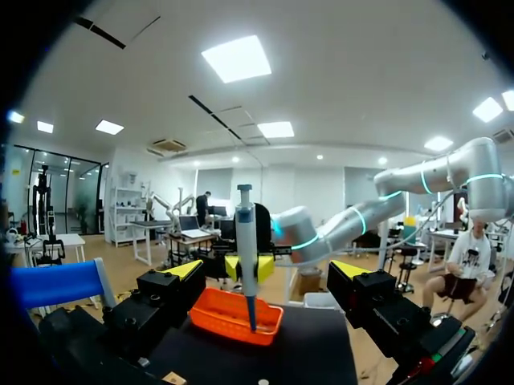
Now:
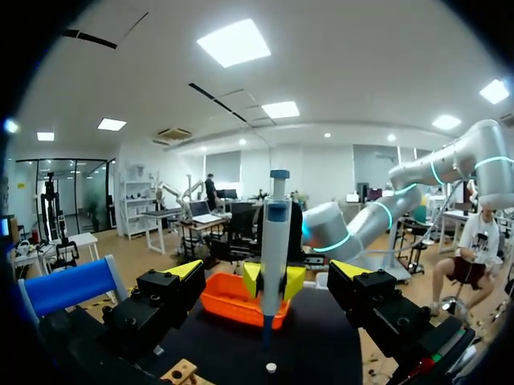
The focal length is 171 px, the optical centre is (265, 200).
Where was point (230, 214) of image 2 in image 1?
[218, 231]
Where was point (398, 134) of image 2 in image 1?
[390, 156]
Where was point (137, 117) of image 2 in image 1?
[136, 121]
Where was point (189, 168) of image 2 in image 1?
[180, 181]
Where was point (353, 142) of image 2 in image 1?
[345, 164]
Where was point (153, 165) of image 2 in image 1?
[146, 174]
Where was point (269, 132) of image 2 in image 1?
[262, 152]
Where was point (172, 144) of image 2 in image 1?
[166, 155]
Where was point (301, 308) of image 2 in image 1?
[291, 327]
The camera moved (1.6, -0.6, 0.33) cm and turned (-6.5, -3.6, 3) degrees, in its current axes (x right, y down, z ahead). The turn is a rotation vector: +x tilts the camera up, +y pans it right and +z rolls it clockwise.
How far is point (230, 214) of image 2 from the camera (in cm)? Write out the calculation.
Same point in image 1: (218, 231)
Lens distortion: small
Corrected for the turn = (218, 231) rotated by (6.5, 3.6, -3) degrees = (231, 213)
Disparity in x = 231 − 230 = 1 px, too small to triangulate
Depth by eye ≈ 257.1 cm
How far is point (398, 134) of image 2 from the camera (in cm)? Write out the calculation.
Same point in image 1: (390, 156)
Lens distortion: too large to triangulate
Depth by eye ≈ 300.9 cm
